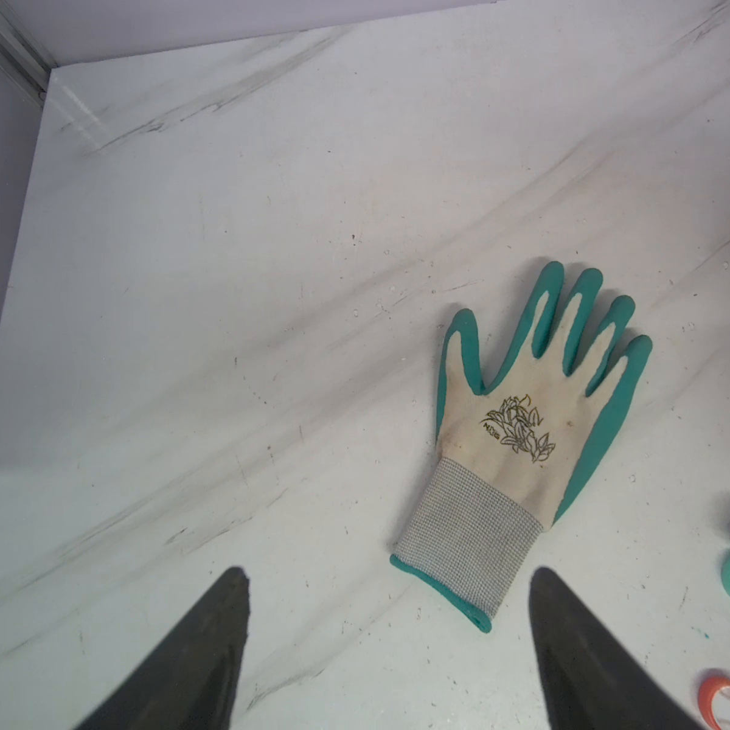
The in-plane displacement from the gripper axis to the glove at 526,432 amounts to 9cm to the right and 7cm down.
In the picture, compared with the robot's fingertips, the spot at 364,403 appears higher.
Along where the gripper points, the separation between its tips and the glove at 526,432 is 16cm.
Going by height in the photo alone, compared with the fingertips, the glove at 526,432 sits higher.
